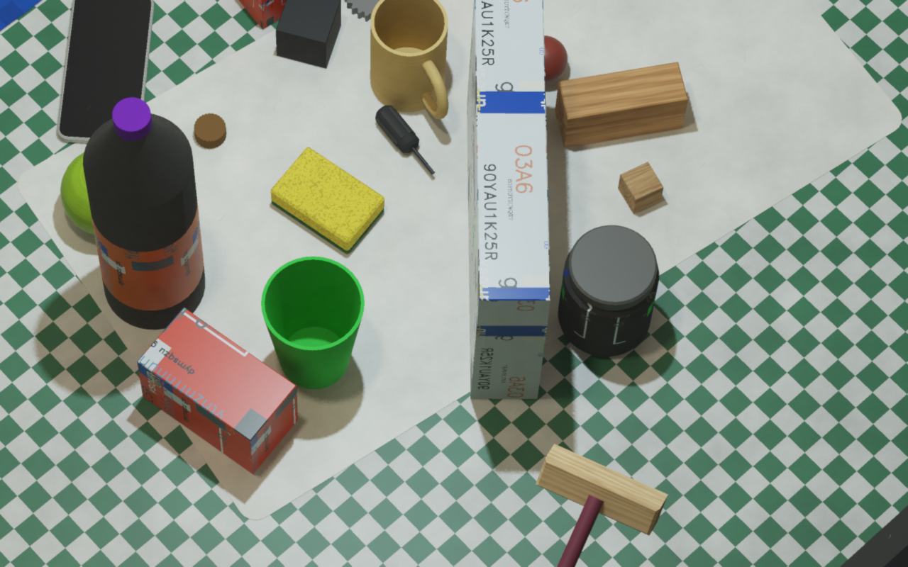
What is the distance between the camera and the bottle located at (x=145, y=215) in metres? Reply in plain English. Roughly 2.50 m.
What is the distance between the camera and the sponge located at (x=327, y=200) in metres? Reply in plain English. Roughly 2.73 m.
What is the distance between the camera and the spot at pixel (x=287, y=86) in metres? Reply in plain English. Roughly 2.81 m.
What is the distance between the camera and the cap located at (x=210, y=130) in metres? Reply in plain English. Roughly 2.77 m.
